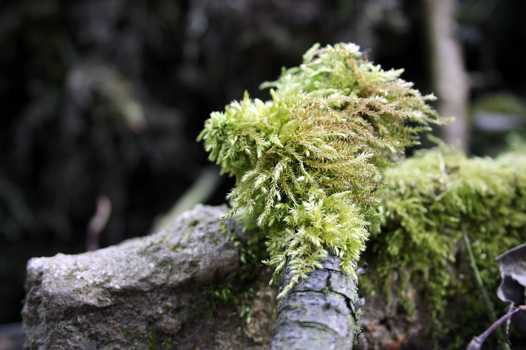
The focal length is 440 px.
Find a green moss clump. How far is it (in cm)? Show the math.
Location: (317, 153)
Endpoints: (268, 262), (373, 65)
Apparent span = √((373 - 268)² + (262 - 65)²) = 223 px
Actual span ≈ 7.0 cm
Depth = focal length × actual span / apparent span = 440 × 7.0 / 223 = 13.8 cm
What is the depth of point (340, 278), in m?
0.118
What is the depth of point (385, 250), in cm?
15.6
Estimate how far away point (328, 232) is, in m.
0.122
